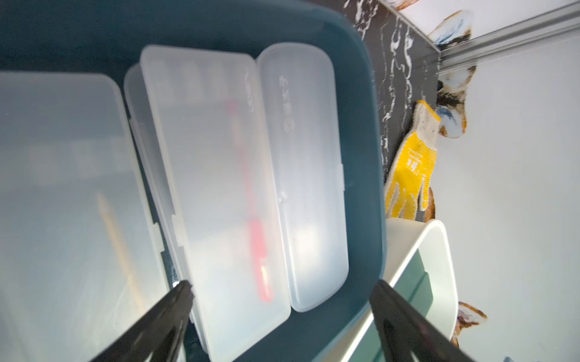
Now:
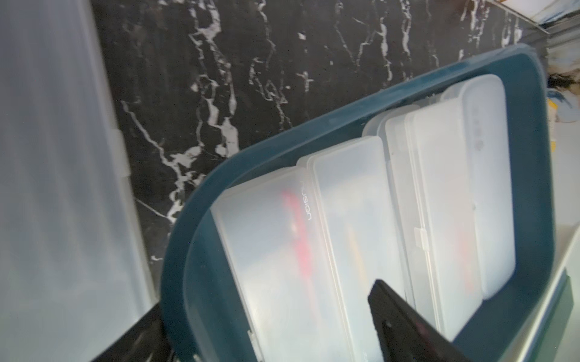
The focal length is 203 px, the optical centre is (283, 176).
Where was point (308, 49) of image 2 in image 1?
out of view
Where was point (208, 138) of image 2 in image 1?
out of view
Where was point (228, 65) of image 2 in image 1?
out of view
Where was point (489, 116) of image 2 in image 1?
[329, 93]
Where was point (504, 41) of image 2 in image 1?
[393, 44]
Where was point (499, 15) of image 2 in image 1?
[389, 17]
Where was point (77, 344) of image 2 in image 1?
out of view
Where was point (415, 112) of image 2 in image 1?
[206, 54]
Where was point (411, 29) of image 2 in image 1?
out of view
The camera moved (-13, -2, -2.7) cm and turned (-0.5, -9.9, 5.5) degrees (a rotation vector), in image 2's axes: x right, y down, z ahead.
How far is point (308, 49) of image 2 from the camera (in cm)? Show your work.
In image 1: out of view, so can't triangulate
Depth ≈ 16.7 cm
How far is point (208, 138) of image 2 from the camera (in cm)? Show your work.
In image 1: out of view, so can't triangulate
Depth ≈ 14.1 cm
